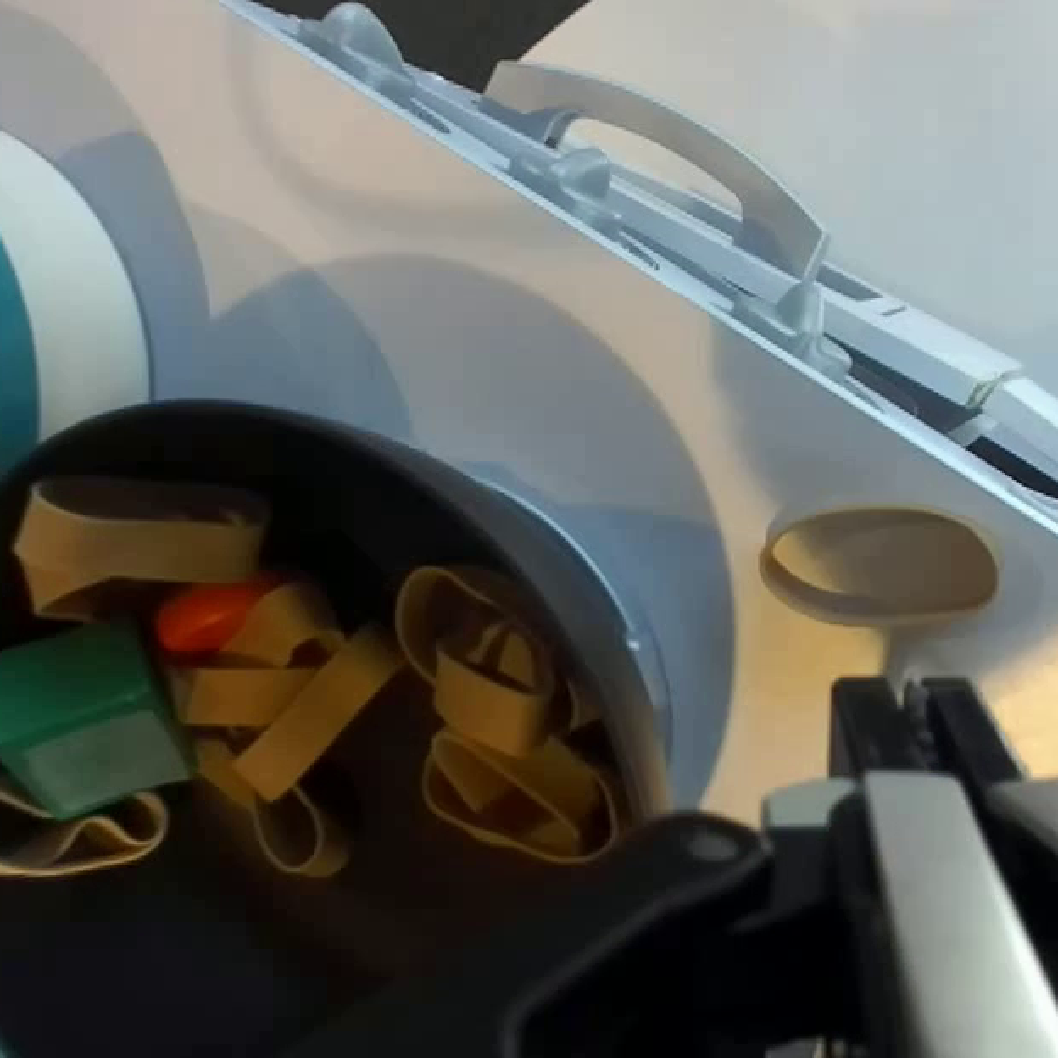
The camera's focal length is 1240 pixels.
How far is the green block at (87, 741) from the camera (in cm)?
27.6
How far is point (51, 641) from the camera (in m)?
0.266
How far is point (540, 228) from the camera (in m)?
0.291
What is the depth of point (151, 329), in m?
0.327
